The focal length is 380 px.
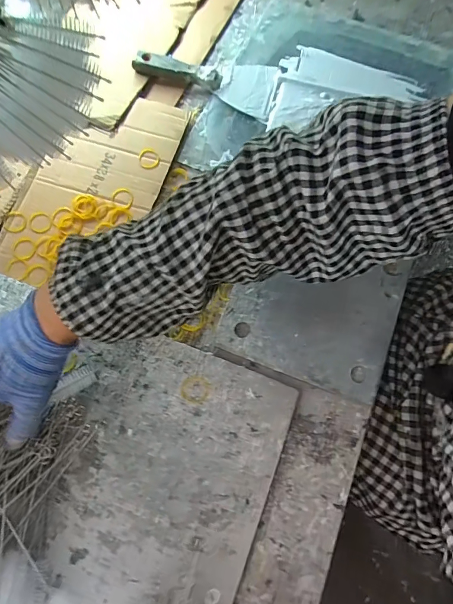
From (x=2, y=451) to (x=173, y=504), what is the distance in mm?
170

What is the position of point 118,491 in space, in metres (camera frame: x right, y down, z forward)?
(-0.110, 0.193, 0.383)

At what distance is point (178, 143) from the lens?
0.513 metres

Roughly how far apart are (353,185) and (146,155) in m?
0.345

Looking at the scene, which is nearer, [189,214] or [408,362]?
[189,214]

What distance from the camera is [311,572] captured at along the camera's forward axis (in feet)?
1.221

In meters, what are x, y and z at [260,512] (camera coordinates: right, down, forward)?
(0.034, 0.213, 0.380)

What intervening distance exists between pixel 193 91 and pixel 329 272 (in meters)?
0.391

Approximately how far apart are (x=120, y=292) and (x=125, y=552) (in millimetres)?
262

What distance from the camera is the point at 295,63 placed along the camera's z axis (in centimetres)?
55.3

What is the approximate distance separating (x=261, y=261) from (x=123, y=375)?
0.728 ft

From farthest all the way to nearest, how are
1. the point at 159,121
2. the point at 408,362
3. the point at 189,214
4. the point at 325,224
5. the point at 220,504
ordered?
the point at 159,121
the point at 408,362
the point at 220,504
the point at 189,214
the point at 325,224

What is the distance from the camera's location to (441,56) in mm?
551

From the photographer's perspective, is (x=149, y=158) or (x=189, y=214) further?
(x=149, y=158)

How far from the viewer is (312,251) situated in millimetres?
306

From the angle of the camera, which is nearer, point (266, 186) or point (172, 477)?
point (266, 186)

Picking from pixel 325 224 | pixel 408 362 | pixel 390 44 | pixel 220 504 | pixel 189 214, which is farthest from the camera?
pixel 390 44

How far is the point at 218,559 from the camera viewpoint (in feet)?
1.199

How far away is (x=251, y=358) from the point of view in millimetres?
433

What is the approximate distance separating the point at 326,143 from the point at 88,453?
1.204ft

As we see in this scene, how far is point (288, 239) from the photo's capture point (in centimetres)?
29.1

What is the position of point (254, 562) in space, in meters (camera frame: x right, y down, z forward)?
(0.028, 0.260, 0.375)

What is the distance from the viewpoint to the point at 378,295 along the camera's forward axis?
1.488 ft
